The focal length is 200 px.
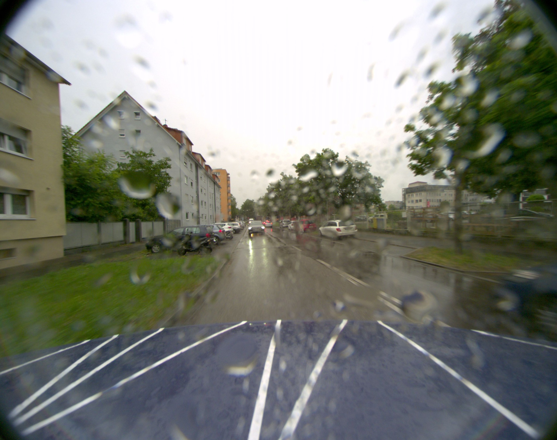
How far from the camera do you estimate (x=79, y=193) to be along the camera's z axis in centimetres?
1183

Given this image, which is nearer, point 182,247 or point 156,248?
point 182,247

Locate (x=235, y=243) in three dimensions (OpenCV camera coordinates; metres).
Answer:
(-3.27, 1.61, 14.59)

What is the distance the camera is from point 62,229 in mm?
9809

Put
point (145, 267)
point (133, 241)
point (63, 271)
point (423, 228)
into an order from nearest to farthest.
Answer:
point (145, 267), point (63, 271), point (423, 228), point (133, 241)

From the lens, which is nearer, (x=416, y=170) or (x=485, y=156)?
(x=485, y=156)

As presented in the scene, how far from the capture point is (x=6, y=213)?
7.81 m

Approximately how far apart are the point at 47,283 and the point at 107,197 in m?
8.11

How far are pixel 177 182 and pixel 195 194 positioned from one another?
7.35m

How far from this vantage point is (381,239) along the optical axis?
13799 mm

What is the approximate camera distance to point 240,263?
802 cm

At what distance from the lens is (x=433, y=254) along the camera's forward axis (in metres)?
7.96

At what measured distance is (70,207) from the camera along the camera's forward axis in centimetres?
1053

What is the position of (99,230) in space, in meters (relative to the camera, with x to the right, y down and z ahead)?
(-11.50, 0.52, 12.51)

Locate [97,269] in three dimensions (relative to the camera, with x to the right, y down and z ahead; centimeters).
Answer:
(-623, 163, 669)

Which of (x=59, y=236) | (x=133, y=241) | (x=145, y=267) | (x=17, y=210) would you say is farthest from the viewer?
(x=133, y=241)

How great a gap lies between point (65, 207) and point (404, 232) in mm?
20785

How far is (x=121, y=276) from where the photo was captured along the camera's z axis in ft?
18.8

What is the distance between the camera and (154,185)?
751 inches

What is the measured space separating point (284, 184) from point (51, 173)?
25649 millimetres

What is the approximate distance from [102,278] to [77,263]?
5031mm

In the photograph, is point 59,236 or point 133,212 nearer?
point 59,236

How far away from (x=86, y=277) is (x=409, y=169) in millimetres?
11523
